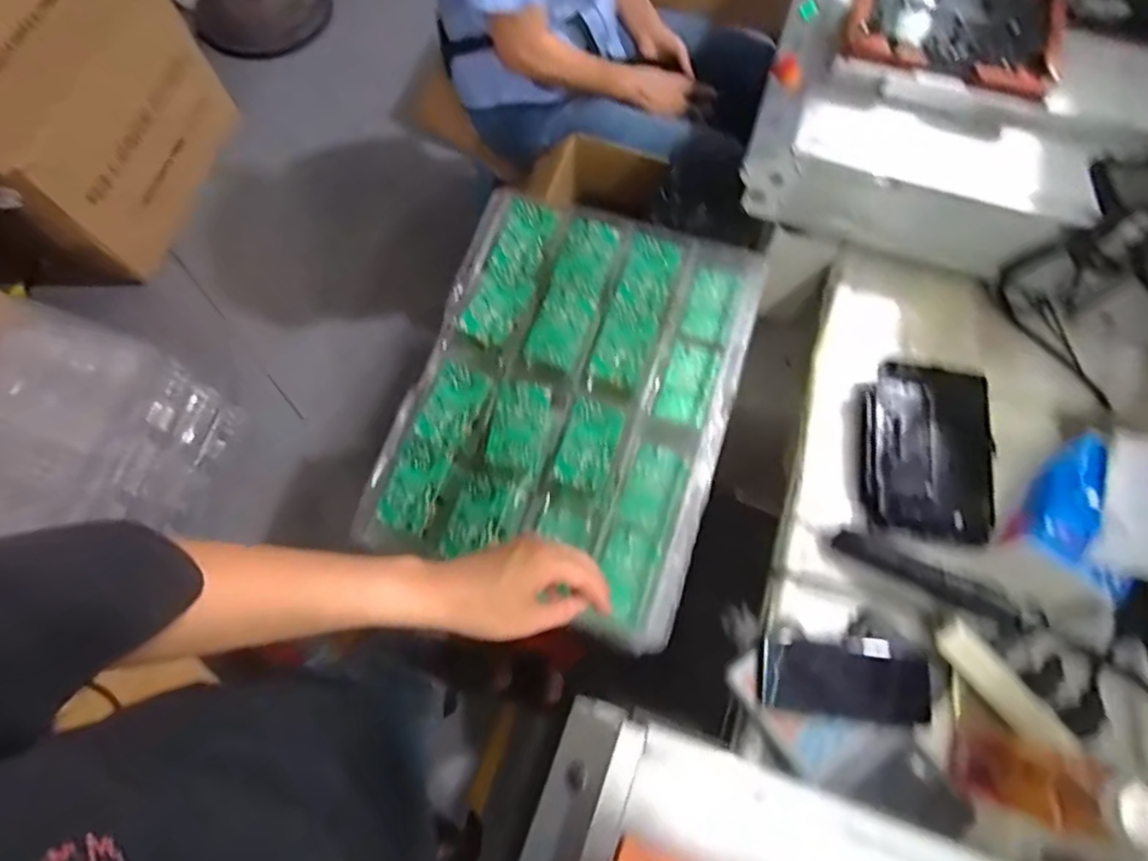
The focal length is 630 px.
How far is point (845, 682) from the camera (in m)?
0.636
